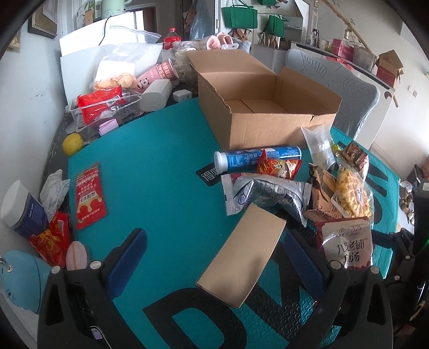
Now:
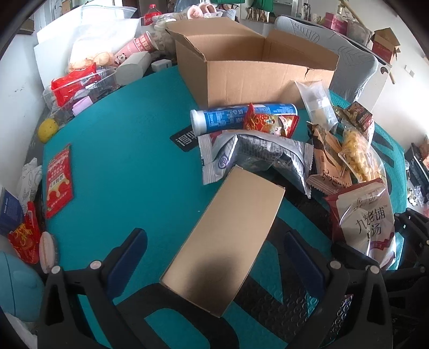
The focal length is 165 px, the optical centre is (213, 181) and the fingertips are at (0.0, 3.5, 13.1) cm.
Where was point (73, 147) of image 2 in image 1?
[102, 167]
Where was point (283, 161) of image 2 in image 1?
[286, 199]
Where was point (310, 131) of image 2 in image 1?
[311, 171]
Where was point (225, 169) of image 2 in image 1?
[243, 205]
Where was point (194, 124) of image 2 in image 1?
[218, 164]
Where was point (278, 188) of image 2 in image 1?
[281, 220]
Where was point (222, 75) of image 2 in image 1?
[243, 124]
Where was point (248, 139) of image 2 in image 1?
[261, 183]
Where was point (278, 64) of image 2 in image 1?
[288, 115]
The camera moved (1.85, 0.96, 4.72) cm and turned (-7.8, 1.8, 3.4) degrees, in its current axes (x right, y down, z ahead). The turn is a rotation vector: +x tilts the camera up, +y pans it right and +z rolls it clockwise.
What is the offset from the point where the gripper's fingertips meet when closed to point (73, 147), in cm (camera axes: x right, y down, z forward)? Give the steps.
Match in image 1: (102, 167)
Lens distortion: too large to triangulate
Depth by eye: about 19.8 cm
Right of the camera: about -23.6 cm
Down from the camera: about -5.7 cm
Offset = (right, down, depth) - fingertips = (-23.6, -5.7, 19.8) - (0.0, 3.5, 13.1) = (-23.6, -9.2, 6.7) cm
Between the fingers? no
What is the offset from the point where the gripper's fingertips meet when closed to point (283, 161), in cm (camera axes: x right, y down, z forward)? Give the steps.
Match in image 1: (286, 199)
Lens distortion: too large to triangulate
Depth by eye: about 13.2 cm
Right of the camera: about 5.9 cm
Down from the camera: about -1.7 cm
Offset = (right, down, depth) - fingertips = (5.9, -1.7, 13.2) - (0.0, 3.5, 13.1) = (5.9, -5.2, 0.1) cm
Between the fingers? no
